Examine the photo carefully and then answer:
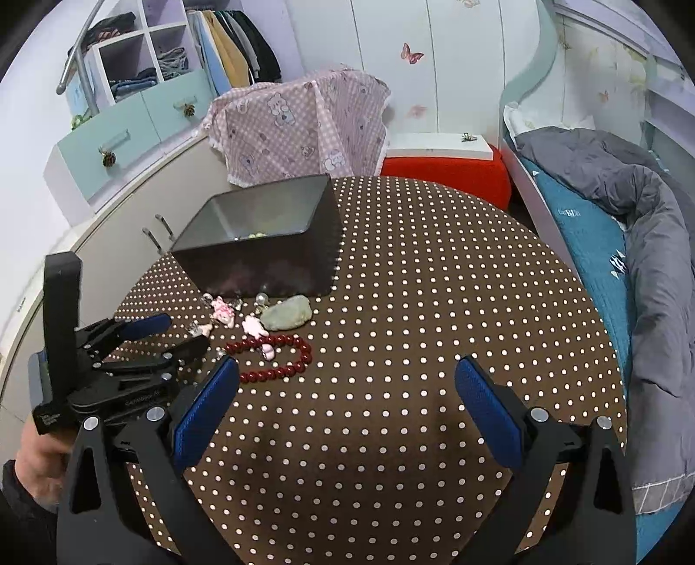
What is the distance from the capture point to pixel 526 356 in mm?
153

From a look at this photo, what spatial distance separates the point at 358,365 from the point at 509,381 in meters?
0.105

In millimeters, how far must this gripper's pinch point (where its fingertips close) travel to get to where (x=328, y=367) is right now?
58

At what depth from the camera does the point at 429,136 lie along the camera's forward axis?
1286mm

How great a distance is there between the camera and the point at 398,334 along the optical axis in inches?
7.40

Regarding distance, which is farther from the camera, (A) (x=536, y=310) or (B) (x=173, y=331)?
(B) (x=173, y=331)

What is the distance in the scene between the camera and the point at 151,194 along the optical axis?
0.650m

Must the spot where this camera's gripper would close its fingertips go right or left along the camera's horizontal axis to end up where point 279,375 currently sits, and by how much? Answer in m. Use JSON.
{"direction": "left", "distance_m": 0.049}

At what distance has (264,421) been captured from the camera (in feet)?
0.522

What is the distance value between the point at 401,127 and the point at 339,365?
1.559m

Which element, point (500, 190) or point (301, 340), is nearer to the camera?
point (301, 340)

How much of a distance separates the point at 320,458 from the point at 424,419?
2.65 inches

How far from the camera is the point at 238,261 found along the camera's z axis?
205mm

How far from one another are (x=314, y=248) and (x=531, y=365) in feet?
0.586

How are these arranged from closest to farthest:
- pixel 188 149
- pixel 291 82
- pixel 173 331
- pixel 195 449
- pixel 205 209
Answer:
pixel 195 449
pixel 173 331
pixel 205 209
pixel 188 149
pixel 291 82

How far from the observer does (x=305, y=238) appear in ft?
0.600

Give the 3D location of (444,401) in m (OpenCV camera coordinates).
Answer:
(0.061, 0.073, 0.148)

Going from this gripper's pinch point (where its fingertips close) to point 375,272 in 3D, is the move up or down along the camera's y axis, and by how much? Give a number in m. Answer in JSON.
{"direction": "up", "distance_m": 0.046}

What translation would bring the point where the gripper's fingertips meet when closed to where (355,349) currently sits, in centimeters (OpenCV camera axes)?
(0.6, 1.0, 5.8)

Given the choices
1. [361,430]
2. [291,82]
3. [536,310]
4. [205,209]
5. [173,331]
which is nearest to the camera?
[361,430]

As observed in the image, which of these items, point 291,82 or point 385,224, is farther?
point 291,82

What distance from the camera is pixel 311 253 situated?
193mm

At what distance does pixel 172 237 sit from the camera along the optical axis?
0.756m

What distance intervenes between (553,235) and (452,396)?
33.27 inches

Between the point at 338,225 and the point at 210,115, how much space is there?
964mm

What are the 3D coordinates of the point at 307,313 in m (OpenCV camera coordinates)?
(-0.031, 0.023, 0.208)

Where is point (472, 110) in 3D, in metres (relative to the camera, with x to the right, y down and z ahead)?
(0.703, -0.969, 1.150)
